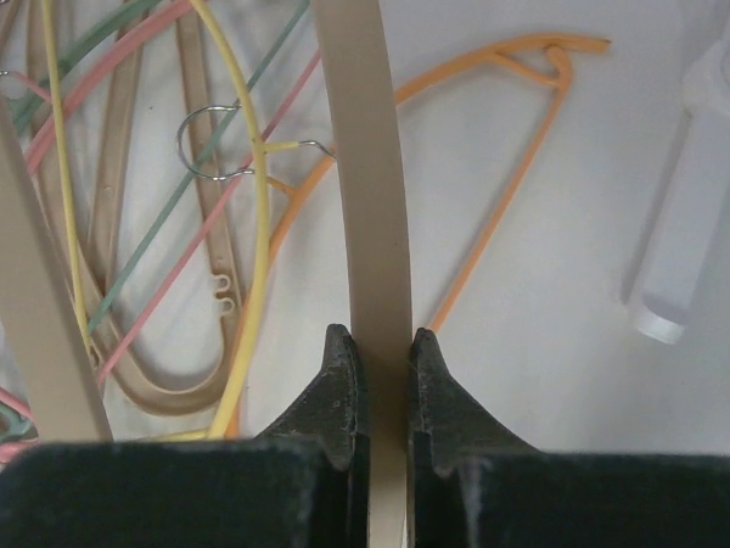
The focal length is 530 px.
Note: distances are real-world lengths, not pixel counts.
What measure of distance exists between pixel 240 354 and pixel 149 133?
0.16 meters

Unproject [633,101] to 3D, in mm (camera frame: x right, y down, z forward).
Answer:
(182, -117, 344)

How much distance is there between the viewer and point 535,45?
351 mm

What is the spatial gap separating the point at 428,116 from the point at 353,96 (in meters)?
0.25

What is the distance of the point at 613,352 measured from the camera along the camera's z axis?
309 millimetres

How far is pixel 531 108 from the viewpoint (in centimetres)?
34.5

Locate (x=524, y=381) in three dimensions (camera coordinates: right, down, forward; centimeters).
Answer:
(9.6, 6.4, 30.8)

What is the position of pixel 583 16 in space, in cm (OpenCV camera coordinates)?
(15.4, -18.1, 35.9)

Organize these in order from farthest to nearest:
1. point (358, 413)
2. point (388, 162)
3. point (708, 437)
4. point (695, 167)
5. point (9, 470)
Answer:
point (695, 167) > point (708, 437) > point (388, 162) > point (358, 413) > point (9, 470)

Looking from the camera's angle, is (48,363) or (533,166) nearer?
(48,363)

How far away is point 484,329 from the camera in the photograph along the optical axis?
31.5 cm

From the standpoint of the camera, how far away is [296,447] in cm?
3.4

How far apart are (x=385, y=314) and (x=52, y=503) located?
0.09 meters

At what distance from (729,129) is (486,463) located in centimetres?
38.2

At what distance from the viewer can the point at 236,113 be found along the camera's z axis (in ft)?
1.15

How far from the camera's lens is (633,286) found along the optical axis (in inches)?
12.48

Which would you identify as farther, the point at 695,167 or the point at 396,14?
the point at 396,14

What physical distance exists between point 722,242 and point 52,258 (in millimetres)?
358

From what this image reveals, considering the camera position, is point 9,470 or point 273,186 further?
point 273,186

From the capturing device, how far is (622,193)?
0.33 metres

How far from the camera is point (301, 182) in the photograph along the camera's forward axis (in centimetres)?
33.9

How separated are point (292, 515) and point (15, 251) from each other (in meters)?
0.13

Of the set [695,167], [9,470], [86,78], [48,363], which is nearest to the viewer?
[9,470]
